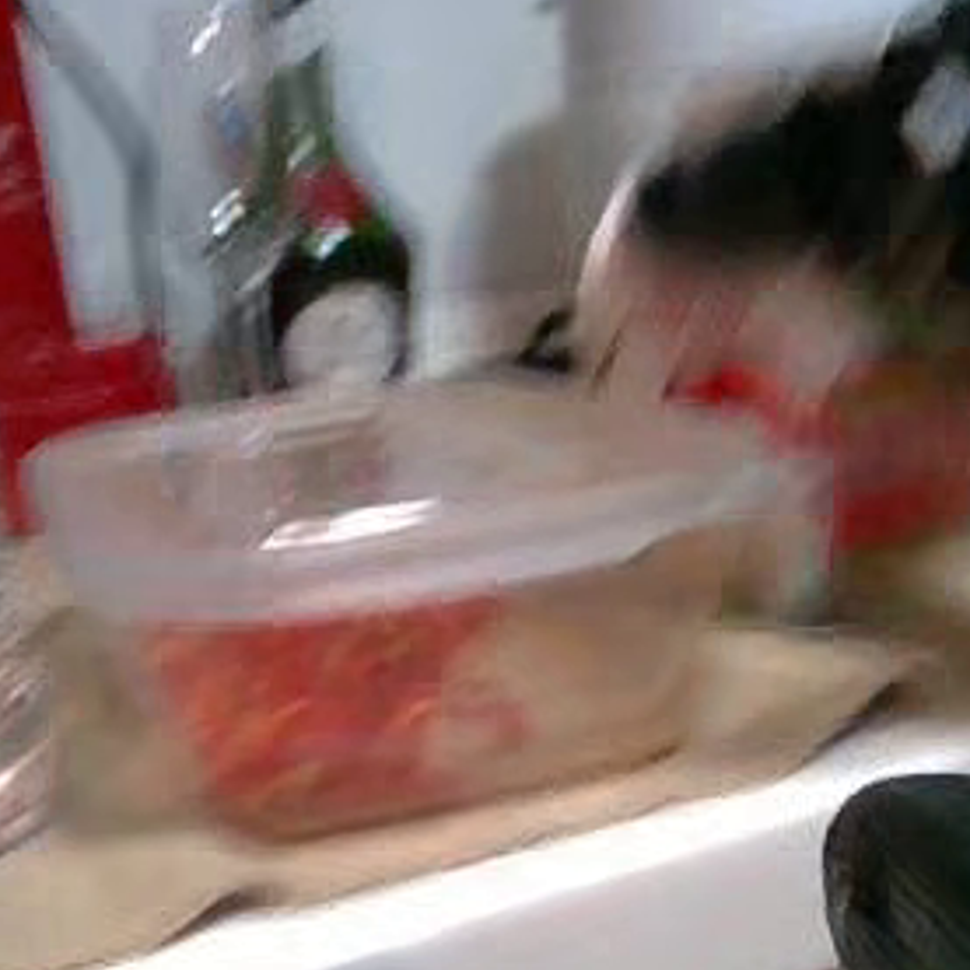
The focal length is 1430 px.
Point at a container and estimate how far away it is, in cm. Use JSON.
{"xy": [418, 597], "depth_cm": 22.1}
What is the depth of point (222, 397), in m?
0.691
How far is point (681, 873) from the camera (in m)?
0.246
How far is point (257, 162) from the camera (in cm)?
65.4
